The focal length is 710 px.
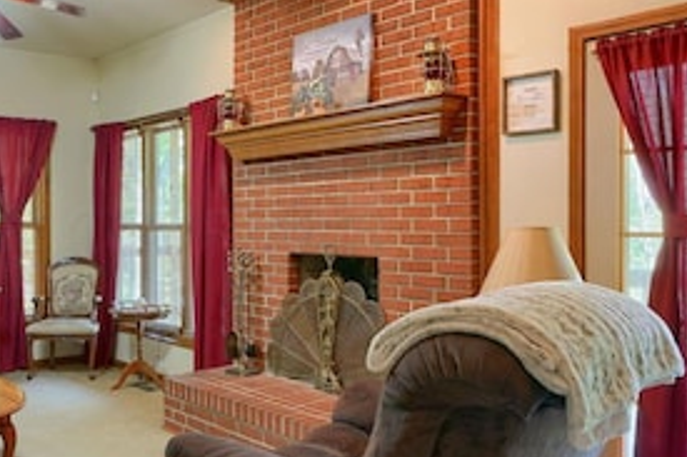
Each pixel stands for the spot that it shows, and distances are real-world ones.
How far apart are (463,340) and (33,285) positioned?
203 inches

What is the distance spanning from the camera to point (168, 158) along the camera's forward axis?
18.1 feet

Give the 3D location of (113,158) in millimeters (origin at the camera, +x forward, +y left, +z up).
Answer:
(5774, 1979, 596)

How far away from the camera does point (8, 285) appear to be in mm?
5433

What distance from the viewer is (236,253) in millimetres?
4440

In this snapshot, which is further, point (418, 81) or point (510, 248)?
point (418, 81)

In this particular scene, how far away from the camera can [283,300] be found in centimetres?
412

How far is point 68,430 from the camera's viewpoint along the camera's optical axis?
3.97 m

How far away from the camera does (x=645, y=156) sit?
2875 mm

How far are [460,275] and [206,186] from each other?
6.97ft

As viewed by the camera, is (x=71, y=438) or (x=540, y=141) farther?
(x=71, y=438)

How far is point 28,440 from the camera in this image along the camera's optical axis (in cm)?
374

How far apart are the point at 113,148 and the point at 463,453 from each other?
4.89 metres

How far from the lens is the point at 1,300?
543cm

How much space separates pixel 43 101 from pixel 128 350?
7.44ft

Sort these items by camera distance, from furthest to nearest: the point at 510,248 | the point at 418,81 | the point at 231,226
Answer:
the point at 231,226 → the point at 418,81 → the point at 510,248

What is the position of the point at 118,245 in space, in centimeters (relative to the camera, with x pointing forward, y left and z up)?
(579, 194, -15)

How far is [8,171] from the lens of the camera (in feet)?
18.0

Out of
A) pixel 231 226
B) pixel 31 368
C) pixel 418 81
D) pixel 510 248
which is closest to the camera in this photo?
pixel 510 248

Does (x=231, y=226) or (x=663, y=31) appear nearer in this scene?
(x=663, y=31)

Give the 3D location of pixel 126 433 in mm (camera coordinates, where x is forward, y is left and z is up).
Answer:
(3996, 1294, -1211)

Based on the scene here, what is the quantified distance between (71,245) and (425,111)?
383 cm

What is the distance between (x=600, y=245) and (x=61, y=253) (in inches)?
176
